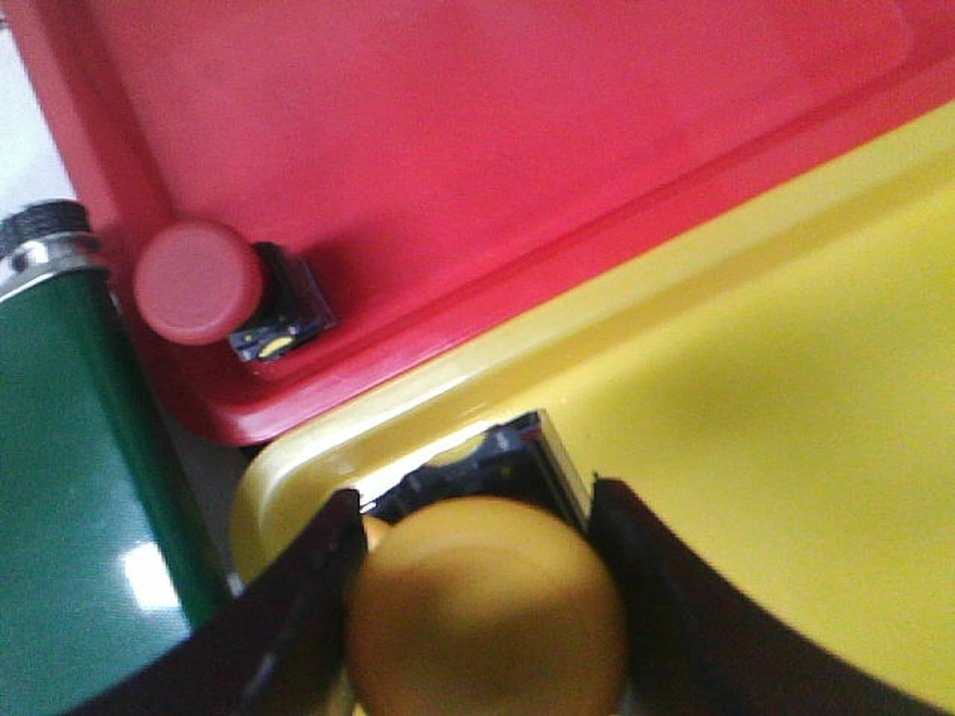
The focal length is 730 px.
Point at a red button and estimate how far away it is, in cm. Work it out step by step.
Location: (197, 282)
Edge pixels: (152, 327), (241, 238)
Span in pixels = √((241 - 152)² + (327 - 238)²) = 126 px
Physical span ≈ 3.6 cm
Distance from the camera = focal length · physical span / span in pixels = 730 · 3.6 / 126 = 20.9 cm
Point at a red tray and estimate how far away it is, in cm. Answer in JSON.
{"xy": [463, 157], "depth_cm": 27.9}
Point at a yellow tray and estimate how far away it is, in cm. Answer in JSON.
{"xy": [757, 372], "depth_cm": 25.7}
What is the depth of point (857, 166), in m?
0.233
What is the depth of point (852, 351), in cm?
25.5
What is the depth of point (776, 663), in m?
0.067
